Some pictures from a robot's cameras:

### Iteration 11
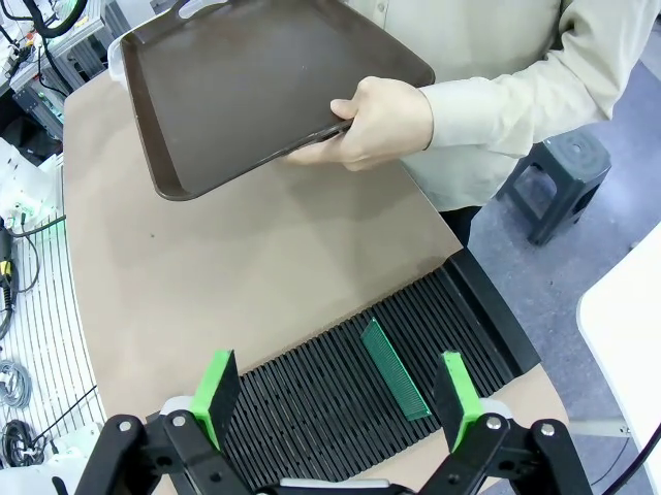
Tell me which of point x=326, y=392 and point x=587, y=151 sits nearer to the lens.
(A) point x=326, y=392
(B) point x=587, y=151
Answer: A
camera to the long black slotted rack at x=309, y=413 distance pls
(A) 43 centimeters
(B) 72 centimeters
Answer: A
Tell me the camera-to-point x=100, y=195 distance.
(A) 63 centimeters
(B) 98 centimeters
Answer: A

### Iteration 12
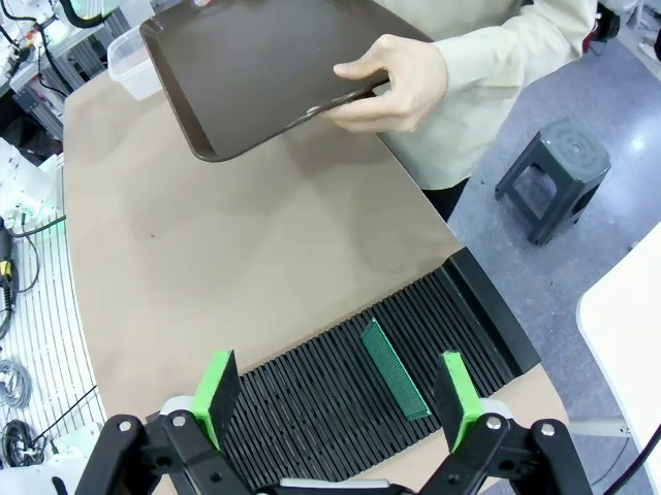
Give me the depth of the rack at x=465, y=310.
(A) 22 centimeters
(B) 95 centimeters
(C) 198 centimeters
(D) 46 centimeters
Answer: D

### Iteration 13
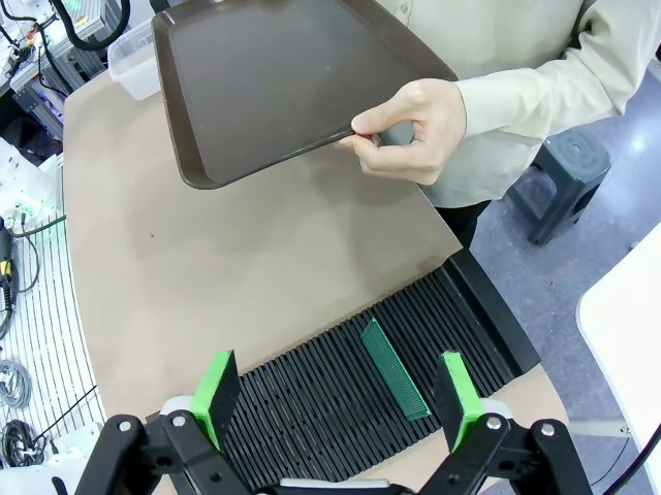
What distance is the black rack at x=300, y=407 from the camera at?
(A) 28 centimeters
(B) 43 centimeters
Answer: B
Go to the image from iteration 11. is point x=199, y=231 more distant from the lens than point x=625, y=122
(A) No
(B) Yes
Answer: A
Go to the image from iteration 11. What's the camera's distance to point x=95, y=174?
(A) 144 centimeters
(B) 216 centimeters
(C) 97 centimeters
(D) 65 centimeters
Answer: D
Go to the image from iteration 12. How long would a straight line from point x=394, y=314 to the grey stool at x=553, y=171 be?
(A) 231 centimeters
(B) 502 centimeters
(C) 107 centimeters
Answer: C
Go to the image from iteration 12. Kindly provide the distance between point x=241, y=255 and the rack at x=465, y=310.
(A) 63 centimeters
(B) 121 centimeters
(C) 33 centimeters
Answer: C
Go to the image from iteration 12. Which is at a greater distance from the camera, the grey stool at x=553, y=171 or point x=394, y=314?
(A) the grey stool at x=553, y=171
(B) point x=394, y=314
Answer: A
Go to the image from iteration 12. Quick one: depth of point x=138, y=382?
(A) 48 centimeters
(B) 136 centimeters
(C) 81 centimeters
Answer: A
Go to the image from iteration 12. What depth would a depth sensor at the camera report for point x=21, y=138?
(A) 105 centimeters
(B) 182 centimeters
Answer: B
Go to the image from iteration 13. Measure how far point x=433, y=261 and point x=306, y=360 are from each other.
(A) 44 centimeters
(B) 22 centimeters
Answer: B
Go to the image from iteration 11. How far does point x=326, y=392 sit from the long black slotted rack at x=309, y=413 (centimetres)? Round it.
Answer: 3 centimeters
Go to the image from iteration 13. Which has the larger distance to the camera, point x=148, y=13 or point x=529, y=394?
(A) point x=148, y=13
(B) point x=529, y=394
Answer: A
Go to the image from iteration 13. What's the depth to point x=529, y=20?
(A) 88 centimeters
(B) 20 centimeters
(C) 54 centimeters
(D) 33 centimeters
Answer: D
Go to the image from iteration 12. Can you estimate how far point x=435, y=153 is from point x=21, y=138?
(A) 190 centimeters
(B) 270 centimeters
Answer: B
